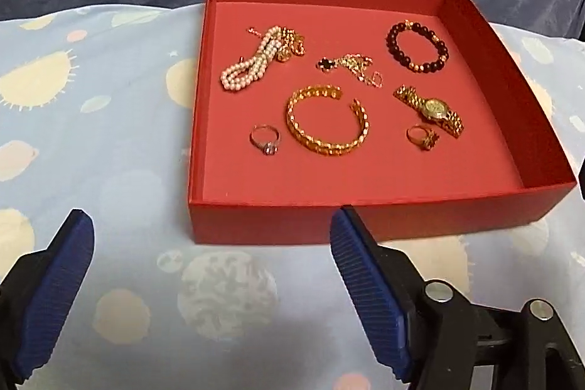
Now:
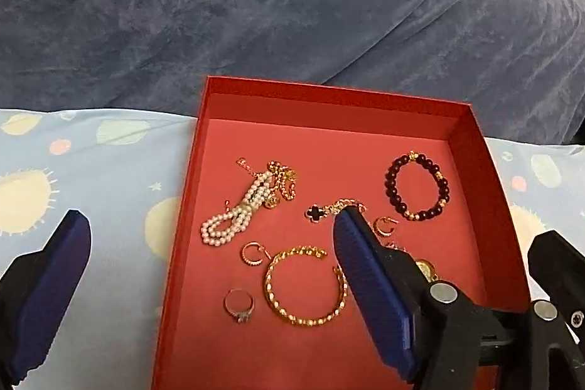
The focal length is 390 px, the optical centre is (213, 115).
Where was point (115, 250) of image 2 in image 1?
[140, 105]
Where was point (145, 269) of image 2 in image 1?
[170, 118]
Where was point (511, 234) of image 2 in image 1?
[512, 67]
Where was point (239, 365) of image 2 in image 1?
[274, 194]
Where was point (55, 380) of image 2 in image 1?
hidden
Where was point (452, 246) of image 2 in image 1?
[460, 93]
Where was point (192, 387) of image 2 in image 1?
[228, 220]
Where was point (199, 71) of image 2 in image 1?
hidden
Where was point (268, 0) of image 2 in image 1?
out of view
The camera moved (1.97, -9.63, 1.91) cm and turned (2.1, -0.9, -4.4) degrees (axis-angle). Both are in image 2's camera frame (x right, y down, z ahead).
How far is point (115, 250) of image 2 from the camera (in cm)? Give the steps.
Same point in image 1: (140, 105)
Lens distortion: too large to triangulate
Estimated depth ~ 25.5 cm
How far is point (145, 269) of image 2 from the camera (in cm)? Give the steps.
Same point in image 1: (170, 118)
Lens distortion: too large to triangulate
Estimated depth ~ 24.6 cm
